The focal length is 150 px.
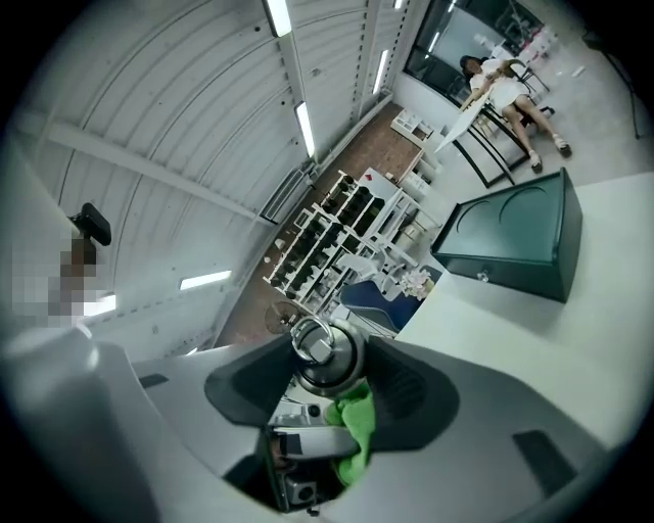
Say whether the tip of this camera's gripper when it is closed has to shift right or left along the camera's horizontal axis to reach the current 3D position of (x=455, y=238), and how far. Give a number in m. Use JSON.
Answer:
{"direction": "right", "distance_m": 0.247}

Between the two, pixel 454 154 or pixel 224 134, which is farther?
pixel 454 154

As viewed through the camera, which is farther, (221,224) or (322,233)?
(322,233)

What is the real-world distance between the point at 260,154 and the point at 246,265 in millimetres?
2908

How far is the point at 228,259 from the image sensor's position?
319.0 cm

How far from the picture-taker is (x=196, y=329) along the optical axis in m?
3.31

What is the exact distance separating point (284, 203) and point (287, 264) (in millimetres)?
1387

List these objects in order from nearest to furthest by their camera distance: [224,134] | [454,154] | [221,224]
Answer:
1. [224,134]
2. [221,224]
3. [454,154]

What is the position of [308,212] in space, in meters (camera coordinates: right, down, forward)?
(-0.512, -1.113, 3.349)

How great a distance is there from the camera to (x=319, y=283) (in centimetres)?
345.4

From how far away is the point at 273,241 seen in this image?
3970mm

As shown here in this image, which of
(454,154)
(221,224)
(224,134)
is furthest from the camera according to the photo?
(454,154)

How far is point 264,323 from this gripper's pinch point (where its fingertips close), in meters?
4.75

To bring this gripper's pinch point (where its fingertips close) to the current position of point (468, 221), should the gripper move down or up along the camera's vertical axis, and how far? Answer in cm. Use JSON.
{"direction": "up", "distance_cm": 13.3}

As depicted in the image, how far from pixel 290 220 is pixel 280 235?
0.49 meters

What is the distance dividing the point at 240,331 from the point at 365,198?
199.94 inches

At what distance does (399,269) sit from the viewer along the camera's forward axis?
2279 mm

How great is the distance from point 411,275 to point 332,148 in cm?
428.2

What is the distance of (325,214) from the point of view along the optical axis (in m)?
3.24

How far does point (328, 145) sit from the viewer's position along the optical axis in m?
3.55

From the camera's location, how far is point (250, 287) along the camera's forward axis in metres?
4.06

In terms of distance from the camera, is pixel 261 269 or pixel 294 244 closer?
pixel 294 244

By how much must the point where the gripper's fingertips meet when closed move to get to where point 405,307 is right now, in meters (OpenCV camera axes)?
(0.485, 0.240, 0.814)

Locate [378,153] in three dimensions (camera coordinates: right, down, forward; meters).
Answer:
(1.309, -3.001, 3.644)

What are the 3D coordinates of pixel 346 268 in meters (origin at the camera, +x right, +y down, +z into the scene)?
(0.350, 0.122, 3.366)

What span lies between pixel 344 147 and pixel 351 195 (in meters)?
1.75

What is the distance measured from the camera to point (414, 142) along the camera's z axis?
350.3 cm
